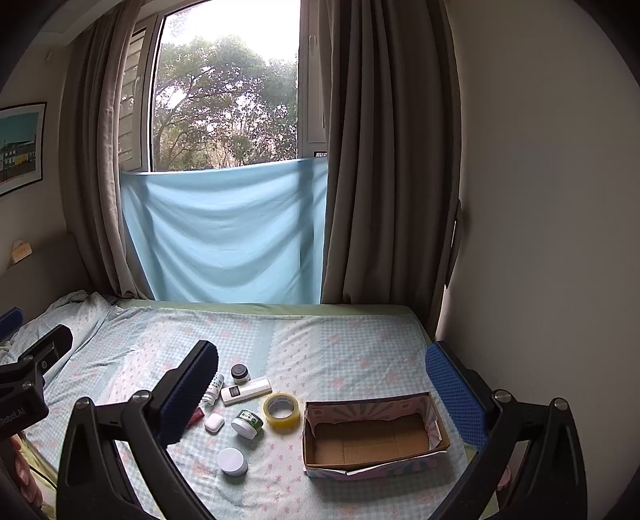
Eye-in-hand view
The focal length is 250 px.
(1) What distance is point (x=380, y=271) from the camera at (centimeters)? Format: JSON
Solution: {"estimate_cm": 106.4}
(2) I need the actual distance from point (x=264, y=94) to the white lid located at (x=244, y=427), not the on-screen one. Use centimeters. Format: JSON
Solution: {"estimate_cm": 131.4}
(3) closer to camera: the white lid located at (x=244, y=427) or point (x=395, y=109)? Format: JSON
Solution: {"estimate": "white lid located at (x=244, y=427)"}
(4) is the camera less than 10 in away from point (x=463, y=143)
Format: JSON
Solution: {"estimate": false}
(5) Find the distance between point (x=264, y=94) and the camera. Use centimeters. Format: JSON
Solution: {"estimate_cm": 93.0}
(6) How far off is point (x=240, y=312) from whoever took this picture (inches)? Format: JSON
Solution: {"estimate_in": 39.8}
